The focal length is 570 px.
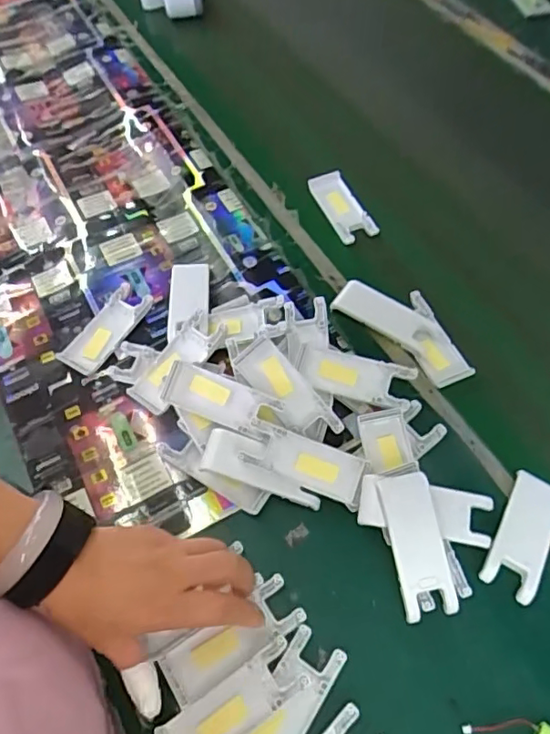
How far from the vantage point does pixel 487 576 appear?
0.434 meters

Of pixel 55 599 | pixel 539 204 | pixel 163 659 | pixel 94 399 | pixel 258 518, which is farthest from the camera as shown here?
pixel 539 204

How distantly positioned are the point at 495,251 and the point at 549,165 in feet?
0.446

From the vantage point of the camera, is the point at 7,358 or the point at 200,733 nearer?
the point at 200,733

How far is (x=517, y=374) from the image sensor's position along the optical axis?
577 mm

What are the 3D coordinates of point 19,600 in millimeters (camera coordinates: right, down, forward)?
(-158, 144, 355)

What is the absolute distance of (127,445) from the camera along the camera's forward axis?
519mm

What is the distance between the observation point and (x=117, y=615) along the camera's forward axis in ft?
1.190

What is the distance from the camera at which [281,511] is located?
480 mm

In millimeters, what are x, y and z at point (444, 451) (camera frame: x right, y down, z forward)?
(144, 72, 488)

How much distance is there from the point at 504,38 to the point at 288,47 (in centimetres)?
36.4

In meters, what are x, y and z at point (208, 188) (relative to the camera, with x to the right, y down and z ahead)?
(-0.078, -0.210, 0.673)

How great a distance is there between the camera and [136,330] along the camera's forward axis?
0.582m

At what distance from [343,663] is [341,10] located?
1030 millimetres

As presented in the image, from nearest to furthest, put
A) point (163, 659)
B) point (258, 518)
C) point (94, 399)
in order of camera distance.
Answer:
1. point (163, 659)
2. point (258, 518)
3. point (94, 399)

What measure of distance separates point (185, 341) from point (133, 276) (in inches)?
4.76

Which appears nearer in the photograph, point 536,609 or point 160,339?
point 536,609

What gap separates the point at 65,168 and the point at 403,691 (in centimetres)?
67.6

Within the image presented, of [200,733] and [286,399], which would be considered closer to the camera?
[200,733]

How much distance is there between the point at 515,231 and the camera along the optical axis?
840 mm

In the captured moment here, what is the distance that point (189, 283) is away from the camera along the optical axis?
606mm

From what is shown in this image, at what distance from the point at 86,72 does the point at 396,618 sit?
80.6 centimetres

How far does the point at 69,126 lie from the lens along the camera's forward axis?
0.774 m
